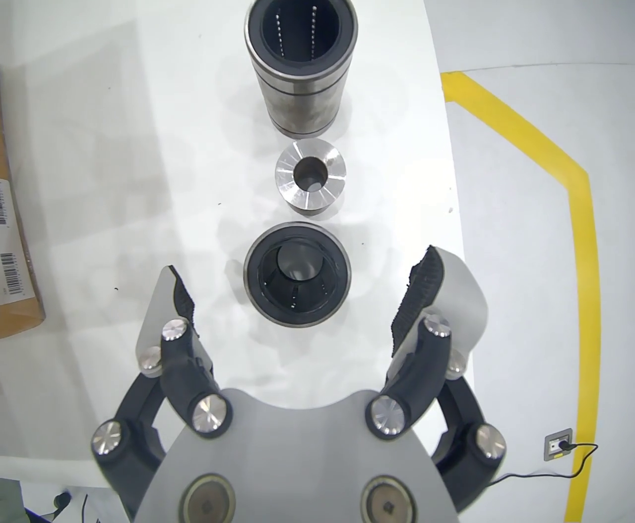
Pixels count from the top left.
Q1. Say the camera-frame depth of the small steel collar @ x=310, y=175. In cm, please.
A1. Approximately 13.1 cm.

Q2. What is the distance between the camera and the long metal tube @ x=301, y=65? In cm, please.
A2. Its depth is about 10.0 cm.

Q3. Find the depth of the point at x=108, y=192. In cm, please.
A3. The point at x=108, y=192 sits about 17.7 cm away.

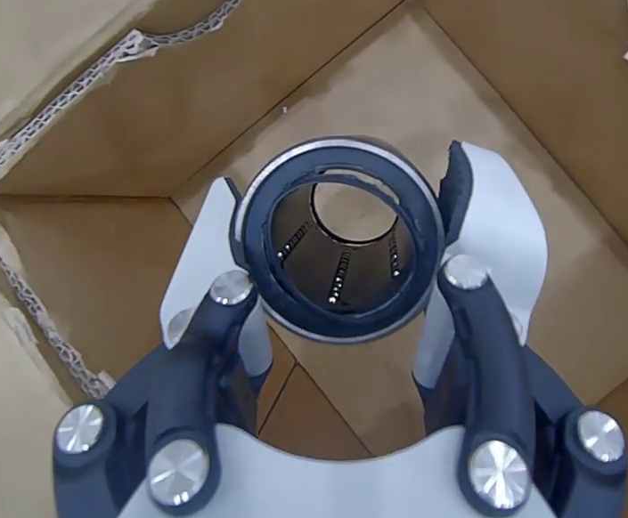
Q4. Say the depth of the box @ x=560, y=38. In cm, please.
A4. Approximately 16.0 cm.

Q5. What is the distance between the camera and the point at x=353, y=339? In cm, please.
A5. Its depth is about 10.1 cm.

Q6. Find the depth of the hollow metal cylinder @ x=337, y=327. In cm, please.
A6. The hollow metal cylinder @ x=337, y=327 sits about 10.1 cm away.

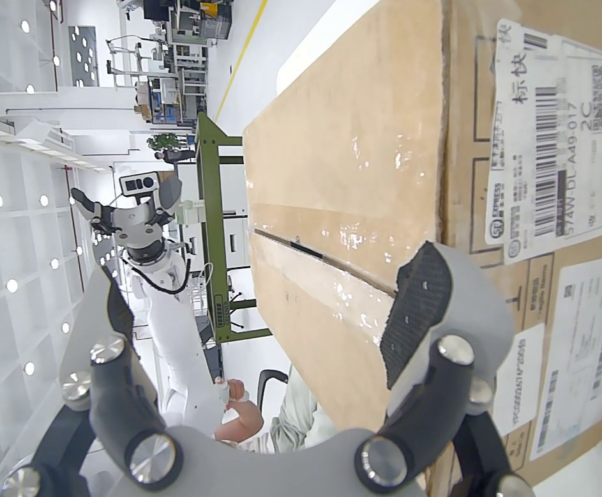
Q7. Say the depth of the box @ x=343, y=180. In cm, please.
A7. Approximately 15.2 cm.

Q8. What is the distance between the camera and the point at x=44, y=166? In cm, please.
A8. Its depth is about 564.8 cm.

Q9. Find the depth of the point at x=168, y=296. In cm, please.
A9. The point at x=168, y=296 sits about 50.2 cm away.

